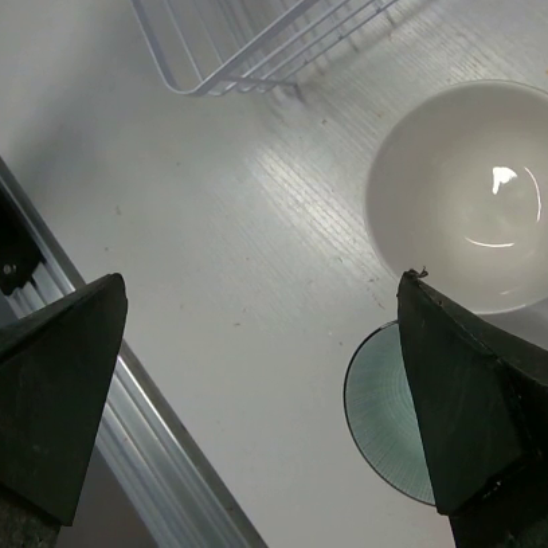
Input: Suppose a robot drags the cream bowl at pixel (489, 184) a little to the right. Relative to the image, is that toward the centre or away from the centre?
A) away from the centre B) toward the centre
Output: A)
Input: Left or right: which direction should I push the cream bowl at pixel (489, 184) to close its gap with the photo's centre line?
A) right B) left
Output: B)
